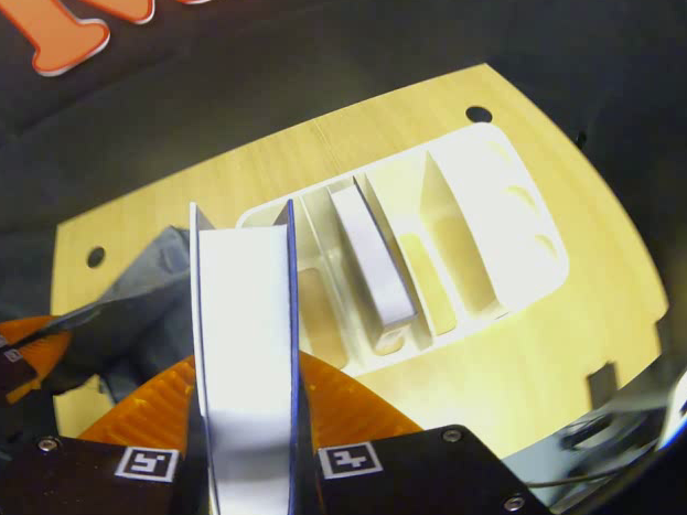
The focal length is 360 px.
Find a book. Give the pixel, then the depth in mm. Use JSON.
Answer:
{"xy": [246, 338], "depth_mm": 122}

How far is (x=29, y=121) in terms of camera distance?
360 mm

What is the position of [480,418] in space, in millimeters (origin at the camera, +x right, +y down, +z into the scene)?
(221, 269, 449)

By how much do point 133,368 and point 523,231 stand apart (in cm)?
59.2

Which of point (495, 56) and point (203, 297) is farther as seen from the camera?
point (495, 56)

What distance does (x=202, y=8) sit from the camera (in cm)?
32.2

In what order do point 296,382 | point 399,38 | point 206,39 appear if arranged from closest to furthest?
point 296,382, point 206,39, point 399,38

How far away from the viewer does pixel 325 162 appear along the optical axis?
2.123 feet

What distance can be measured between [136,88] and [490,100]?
682 mm

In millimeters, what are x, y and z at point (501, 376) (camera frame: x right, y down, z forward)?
(248, 202, 467)

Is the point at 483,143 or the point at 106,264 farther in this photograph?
the point at 106,264

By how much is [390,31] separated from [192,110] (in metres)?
0.395

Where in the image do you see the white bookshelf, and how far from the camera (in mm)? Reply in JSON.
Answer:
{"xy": [489, 216], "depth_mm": 402}

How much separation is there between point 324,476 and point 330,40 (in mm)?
619

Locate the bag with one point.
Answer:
(136, 304)

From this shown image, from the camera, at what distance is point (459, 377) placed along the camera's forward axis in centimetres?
48.0

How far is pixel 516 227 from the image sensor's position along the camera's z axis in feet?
1.304

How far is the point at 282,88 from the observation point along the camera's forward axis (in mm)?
560

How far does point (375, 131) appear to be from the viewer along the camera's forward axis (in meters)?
0.654

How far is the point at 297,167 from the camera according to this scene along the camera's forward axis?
0.654 m
